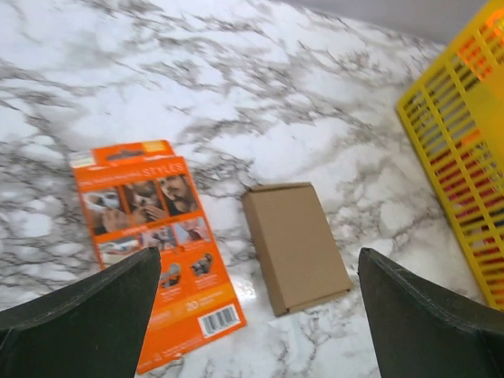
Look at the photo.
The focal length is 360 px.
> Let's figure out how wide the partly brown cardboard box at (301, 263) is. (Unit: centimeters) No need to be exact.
8
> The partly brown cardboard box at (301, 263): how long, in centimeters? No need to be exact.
13
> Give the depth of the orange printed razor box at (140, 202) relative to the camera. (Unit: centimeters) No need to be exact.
32
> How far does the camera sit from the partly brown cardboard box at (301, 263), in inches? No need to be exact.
14
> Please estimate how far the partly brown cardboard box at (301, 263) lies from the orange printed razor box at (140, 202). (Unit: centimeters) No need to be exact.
17
